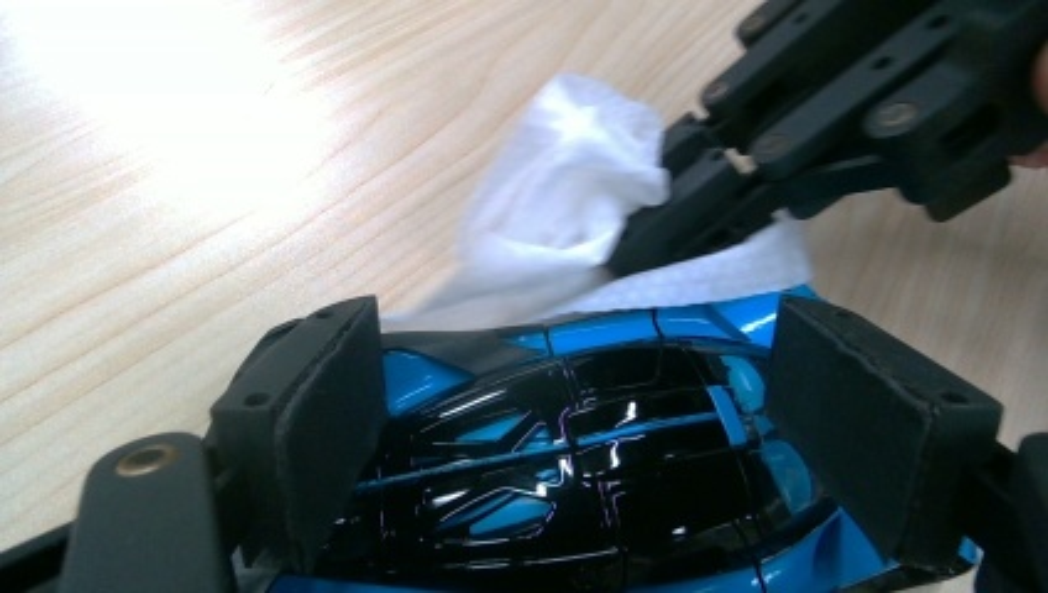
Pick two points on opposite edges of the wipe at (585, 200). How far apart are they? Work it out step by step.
Physical size ≈ 4.9 cm
Edges: (570, 74), (598, 309)
Size in pixels = √((598 − 570)² + (309 − 74)²) = 237 px
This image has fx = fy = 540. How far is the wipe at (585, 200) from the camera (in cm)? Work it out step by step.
Distance = focal length × physical size / size in pixels = 540 × 4.9 / 237 = 11.2 cm
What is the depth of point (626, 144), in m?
0.111
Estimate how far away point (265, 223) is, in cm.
15.5
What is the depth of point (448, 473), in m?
0.091
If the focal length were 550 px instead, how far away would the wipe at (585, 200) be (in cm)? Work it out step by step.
Distance = focal length × physical size / size in pixels = 550 × 4.9 / 237 = 11.4 cm
